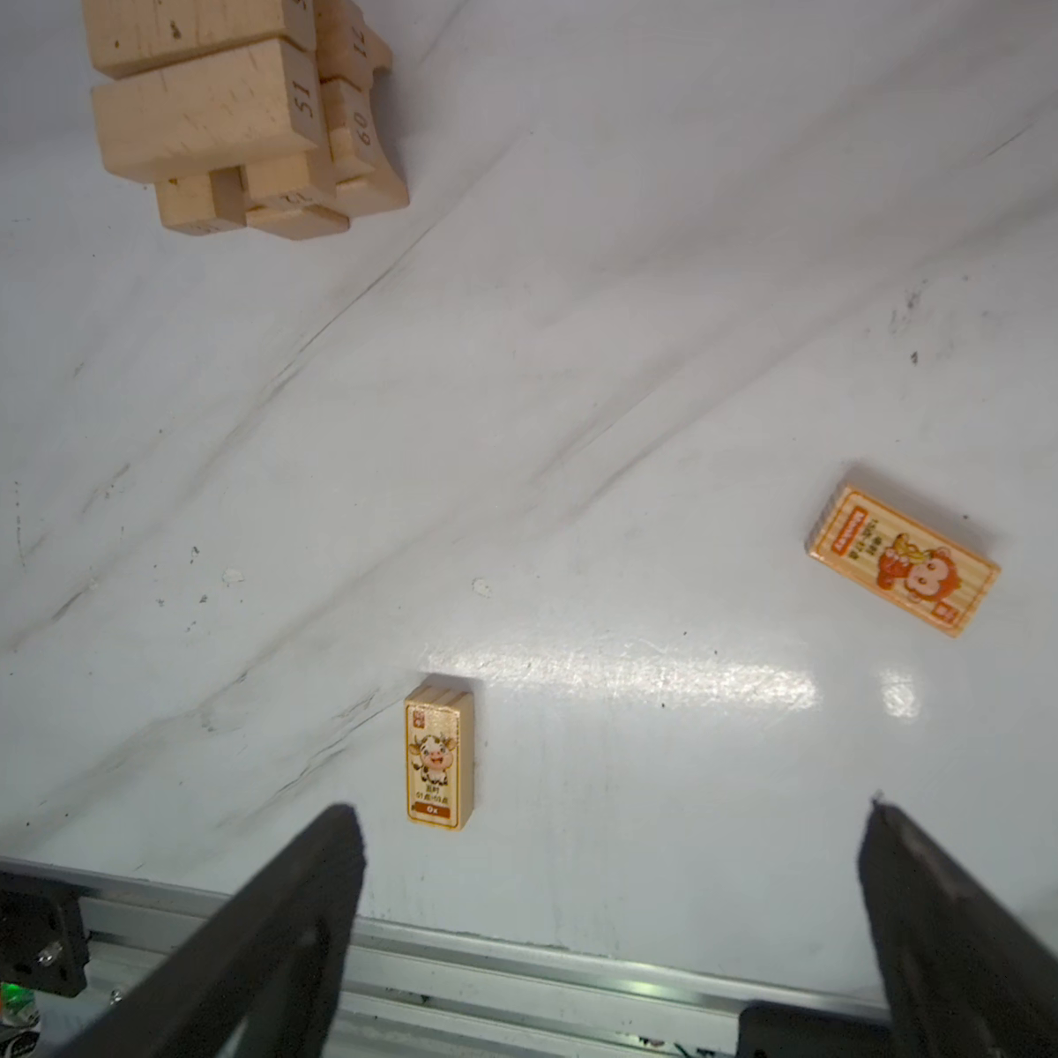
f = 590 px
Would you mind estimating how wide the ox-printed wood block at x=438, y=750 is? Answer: 3.3 cm
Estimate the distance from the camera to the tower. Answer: 18.2 cm
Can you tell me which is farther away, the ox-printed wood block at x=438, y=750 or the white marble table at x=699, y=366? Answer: the ox-printed wood block
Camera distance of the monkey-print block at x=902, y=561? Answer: 21.6 cm
